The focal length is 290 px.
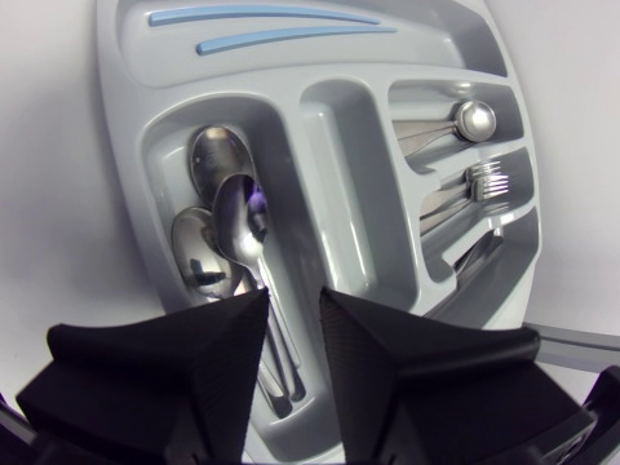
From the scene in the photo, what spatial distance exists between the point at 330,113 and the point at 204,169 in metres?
0.073

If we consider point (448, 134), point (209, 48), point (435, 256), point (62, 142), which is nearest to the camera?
point (62, 142)

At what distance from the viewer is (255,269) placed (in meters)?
0.137

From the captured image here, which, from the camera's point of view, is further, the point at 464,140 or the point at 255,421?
the point at 464,140

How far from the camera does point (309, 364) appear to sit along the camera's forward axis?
0.520 ft

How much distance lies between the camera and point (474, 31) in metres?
0.230

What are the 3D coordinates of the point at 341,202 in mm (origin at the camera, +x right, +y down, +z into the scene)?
(18, -17, 163)

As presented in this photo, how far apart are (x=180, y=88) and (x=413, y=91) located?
6.18 inches

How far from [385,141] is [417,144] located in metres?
0.088

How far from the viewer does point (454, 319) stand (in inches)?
8.40

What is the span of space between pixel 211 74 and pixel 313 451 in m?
0.218

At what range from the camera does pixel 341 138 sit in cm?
15.4

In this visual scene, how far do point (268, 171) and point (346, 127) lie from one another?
0.170 feet

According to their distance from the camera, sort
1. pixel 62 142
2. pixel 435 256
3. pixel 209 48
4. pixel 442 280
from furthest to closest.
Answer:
pixel 435 256
pixel 442 280
pixel 209 48
pixel 62 142

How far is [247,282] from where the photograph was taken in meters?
0.137

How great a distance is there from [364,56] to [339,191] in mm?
113

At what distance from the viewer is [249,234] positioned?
0.386 ft

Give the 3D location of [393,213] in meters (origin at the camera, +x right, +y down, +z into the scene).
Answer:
(0.044, -0.010, 0.150)

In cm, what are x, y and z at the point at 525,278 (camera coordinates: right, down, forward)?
(22.3, 5.0, 24.3)

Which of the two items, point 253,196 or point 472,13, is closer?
point 253,196

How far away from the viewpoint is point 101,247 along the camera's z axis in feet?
0.356

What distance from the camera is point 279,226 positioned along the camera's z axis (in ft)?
0.451

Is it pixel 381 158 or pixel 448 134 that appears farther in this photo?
pixel 448 134
